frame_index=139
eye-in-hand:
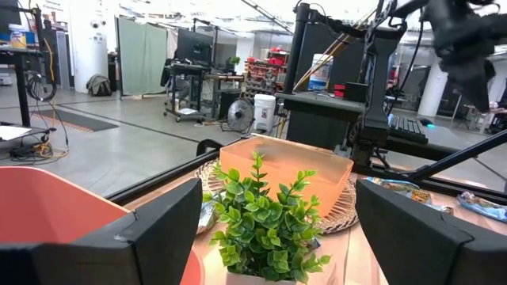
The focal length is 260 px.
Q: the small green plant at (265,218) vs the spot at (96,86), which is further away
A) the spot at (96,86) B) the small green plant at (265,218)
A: A
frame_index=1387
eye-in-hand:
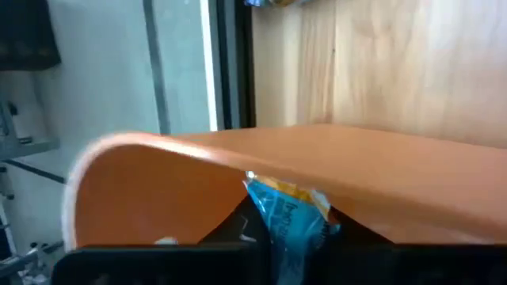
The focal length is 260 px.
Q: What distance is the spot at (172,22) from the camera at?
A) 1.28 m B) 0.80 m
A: A
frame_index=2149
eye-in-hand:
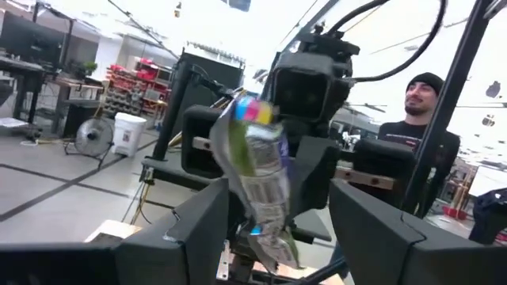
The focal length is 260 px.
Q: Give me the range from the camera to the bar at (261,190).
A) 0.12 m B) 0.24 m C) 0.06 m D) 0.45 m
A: A
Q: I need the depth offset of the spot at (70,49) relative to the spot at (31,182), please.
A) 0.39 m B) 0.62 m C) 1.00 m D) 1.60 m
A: D
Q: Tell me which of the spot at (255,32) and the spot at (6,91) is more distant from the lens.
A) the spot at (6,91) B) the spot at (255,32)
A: B
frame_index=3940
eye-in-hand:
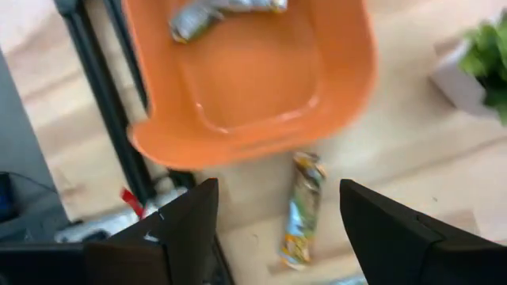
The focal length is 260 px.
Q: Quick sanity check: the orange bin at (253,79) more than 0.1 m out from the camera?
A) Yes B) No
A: A
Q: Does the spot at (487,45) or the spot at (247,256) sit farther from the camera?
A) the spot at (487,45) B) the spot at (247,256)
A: B
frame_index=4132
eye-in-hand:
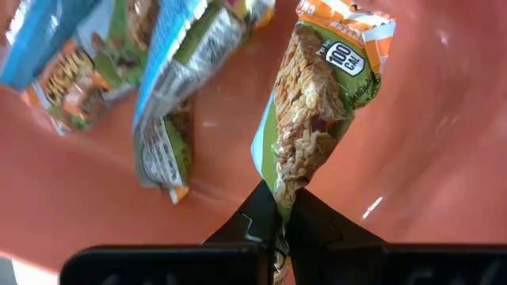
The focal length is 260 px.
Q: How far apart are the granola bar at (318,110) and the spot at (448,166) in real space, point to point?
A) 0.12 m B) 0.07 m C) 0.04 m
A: A
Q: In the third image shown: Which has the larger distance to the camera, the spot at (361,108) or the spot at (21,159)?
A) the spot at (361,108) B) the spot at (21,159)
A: A
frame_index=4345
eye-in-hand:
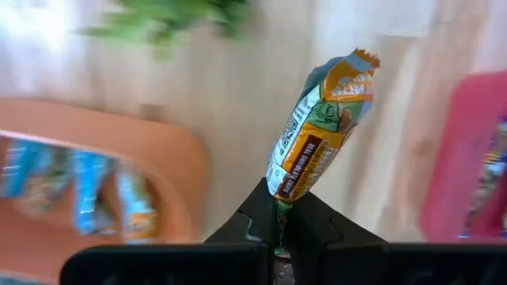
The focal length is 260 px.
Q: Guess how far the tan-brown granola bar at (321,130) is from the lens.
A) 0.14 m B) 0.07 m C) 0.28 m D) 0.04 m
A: B
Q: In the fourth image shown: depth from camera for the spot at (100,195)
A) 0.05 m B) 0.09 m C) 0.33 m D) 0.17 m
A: C
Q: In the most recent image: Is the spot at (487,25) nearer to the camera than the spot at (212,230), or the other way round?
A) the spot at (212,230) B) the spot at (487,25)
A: B
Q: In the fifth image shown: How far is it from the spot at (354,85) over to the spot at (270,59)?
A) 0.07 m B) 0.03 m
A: A
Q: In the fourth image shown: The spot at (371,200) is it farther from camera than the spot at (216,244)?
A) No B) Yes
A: A
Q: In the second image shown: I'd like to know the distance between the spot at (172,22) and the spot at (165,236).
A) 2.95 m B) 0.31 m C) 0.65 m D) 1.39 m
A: D
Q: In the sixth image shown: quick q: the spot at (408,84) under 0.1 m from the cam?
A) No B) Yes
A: A
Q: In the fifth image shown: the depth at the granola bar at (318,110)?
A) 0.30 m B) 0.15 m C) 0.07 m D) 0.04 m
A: C
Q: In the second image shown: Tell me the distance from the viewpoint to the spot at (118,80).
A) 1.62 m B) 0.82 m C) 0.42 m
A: A
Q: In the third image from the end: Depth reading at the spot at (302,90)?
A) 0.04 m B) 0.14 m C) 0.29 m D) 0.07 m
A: C
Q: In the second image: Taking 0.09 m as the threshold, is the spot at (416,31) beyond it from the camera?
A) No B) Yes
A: B
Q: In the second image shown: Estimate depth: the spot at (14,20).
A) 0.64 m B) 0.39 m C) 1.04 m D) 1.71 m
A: D
